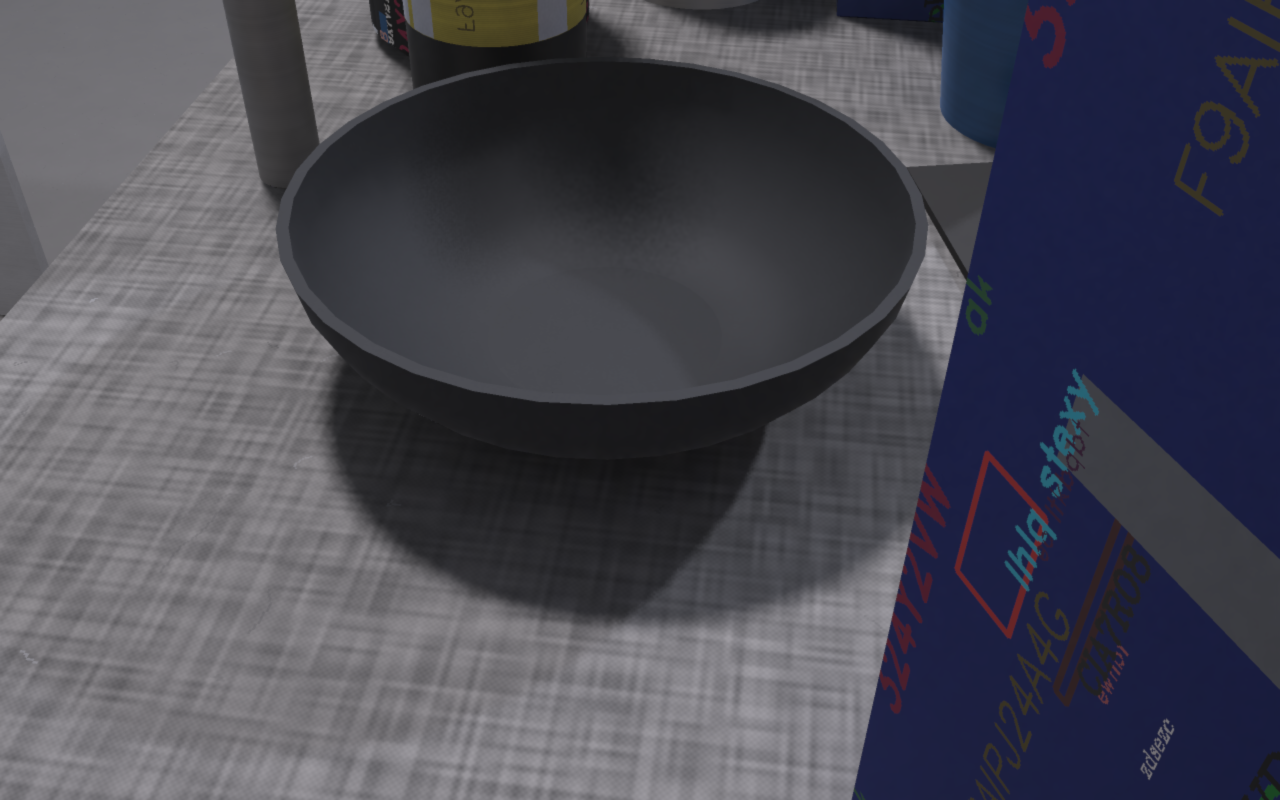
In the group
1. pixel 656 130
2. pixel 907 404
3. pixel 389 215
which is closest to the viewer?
pixel 907 404

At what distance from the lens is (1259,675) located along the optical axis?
0.117m

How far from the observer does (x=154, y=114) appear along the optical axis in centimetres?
186.3

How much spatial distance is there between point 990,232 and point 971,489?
3.5 cm

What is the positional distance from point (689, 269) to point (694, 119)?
47 mm

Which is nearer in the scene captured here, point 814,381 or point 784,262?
point 814,381

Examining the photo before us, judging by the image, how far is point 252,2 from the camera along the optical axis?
358mm

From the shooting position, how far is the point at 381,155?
34.5 cm

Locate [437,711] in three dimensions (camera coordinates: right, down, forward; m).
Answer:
(-0.040, 0.062, 0.248)

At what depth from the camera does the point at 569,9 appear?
39.6 centimetres

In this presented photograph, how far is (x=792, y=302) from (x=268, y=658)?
165 mm

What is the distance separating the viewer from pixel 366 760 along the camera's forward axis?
0.784ft

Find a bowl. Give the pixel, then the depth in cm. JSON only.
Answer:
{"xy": [602, 252], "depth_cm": 36.5}

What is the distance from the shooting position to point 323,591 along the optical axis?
10.68 inches

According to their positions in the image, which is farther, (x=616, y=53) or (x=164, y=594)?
(x=616, y=53)

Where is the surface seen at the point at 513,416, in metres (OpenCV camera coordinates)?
(-0.026, 0.003, 0.255)

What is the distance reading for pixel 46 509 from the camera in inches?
11.38

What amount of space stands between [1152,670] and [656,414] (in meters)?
0.134
